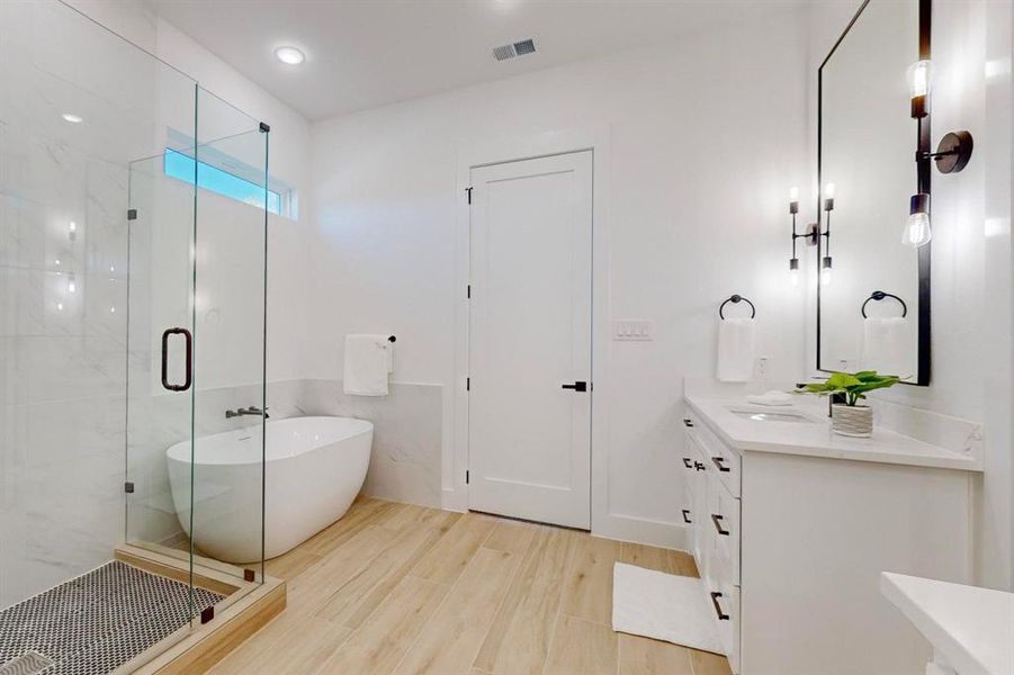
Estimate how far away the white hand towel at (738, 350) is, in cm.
215.0
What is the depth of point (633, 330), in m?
2.406
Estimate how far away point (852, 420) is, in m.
1.351
